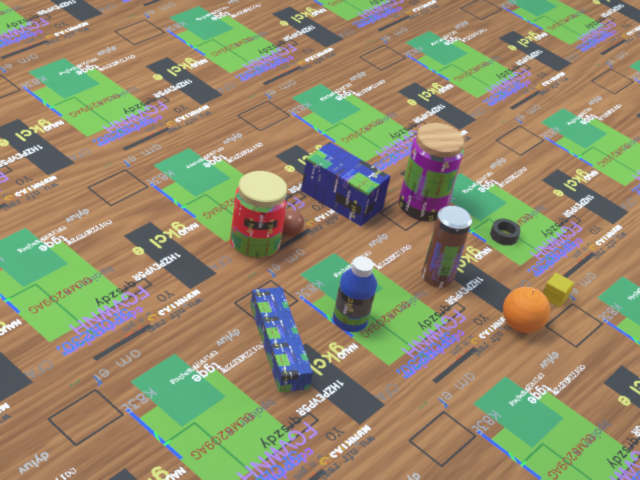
In this image, which is closer: the point at column 216, row 143 or the box at column 281, row 340? Answer: box at column 281, row 340
distance camera the bottle at column 355, row 296
(in m) Answer: 1.67
Taking the jar at column 258, row 214 as the closer one, how much farther is the point at column 555, row 179? (in m) Answer: 0.35
camera to the point at column 186, row 175 distance pls
(in m) Answer: 1.94
I want to know how far the point at column 349, row 169 is from the camera. (in m) Answer: 1.90
Estimate the real-world distance between the bottle at column 355, row 296 and the point at column 604, row 258. (in m) Answer: 0.51
How far do you reckon the jar at column 258, row 214 is from the point at column 216, row 143? (in m) Answer: 0.32
